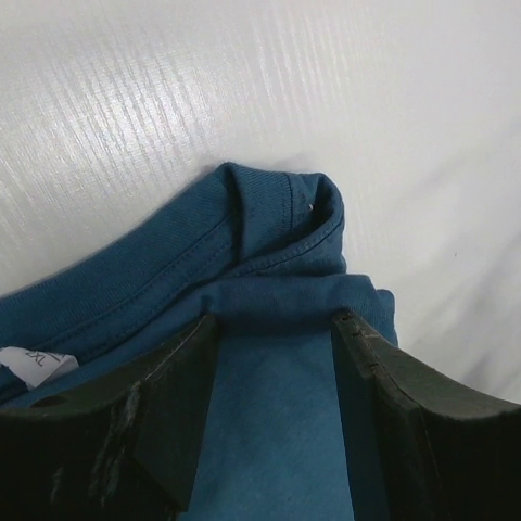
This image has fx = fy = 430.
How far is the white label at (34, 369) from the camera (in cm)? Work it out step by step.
Real span ≈ 1.1 cm
Edge pixels: (32, 390), (37, 350)
Span in the image = sqrt((37 - 32)^2 + (390 - 350)^2) = 40 px
Depth = focal length * real span / span in the image = 430 * 1.1 / 40 = 11.8 cm
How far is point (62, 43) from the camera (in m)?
0.113
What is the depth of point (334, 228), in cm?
16.0
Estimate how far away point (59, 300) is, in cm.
12.0
